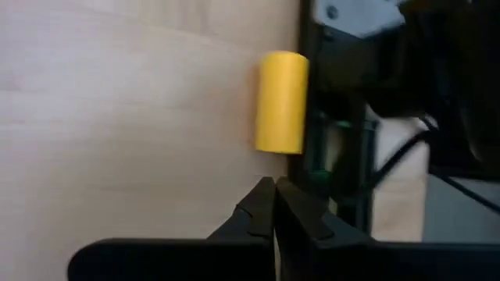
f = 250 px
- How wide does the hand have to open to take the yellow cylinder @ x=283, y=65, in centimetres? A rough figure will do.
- 3 centimetres.
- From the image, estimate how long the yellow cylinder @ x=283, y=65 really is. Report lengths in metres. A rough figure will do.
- 0.06 metres.
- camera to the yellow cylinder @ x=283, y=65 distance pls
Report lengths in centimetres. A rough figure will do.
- 16 centimetres.
